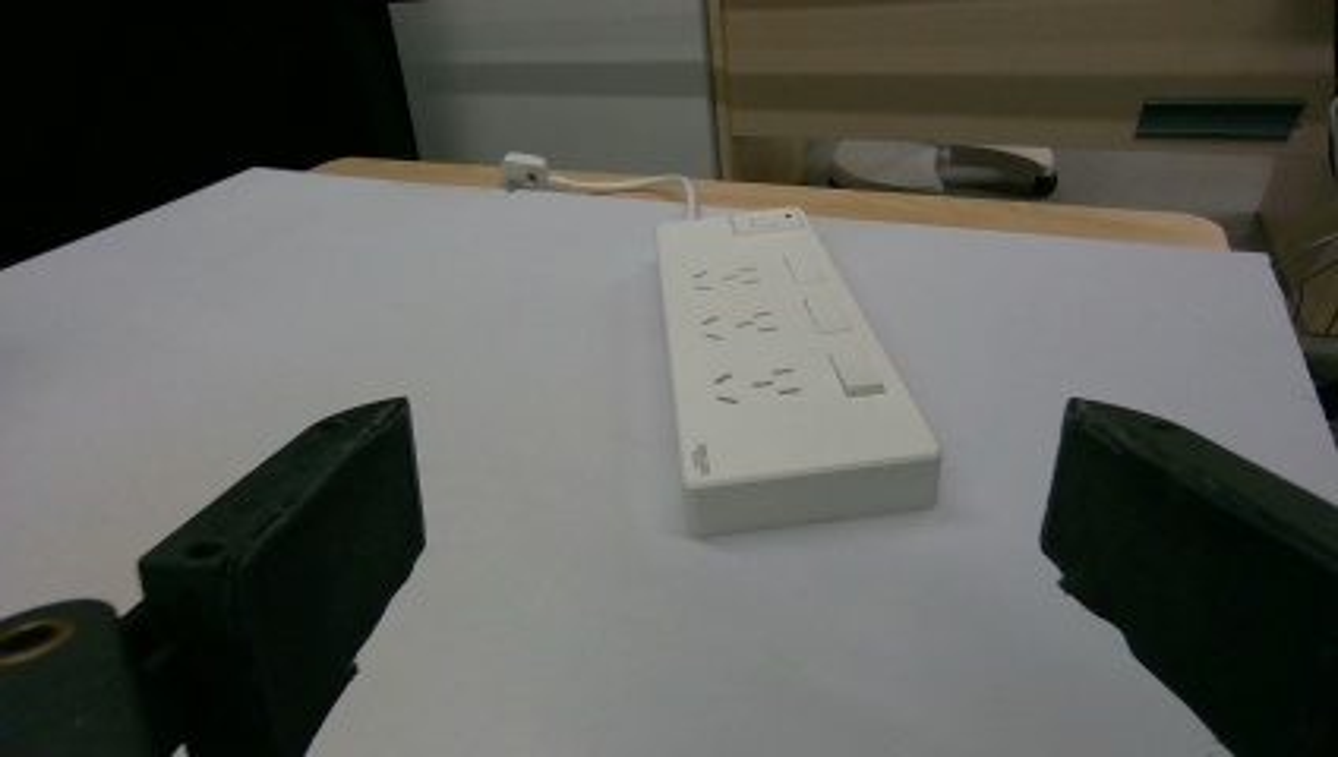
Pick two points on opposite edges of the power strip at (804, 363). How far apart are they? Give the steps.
True size ≈ 8.3 cm
Edges: (673, 380), (886, 354)
Size in the image = √((886 - 673)² + (380 - 354)²) = 215 px
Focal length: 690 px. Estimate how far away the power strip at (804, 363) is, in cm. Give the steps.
Depth = focal length × true size / size in the image = 690 × 8.3 / 215 = 26.6 cm
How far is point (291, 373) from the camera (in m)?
0.353
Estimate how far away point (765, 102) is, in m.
1.477
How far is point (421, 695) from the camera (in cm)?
19.7
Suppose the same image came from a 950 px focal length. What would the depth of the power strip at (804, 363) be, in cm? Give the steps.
Depth = focal length × true size / size in the image = 950 × 8.3 / 215 = 36.7 cm
